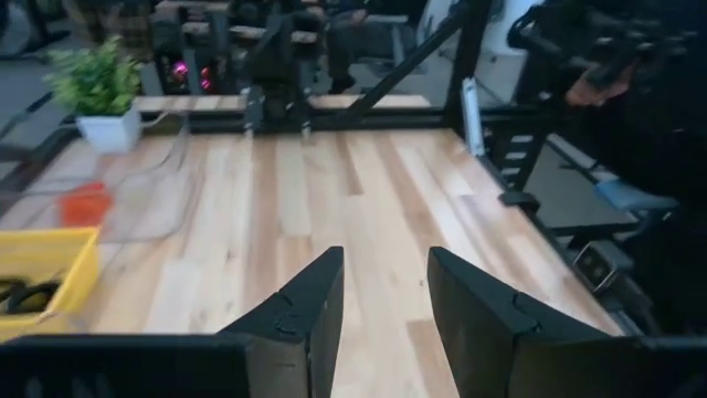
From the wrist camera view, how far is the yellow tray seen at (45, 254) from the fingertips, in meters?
0.435 m
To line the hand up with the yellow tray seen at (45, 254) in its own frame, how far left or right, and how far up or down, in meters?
0.342 m left; 0.125 m down
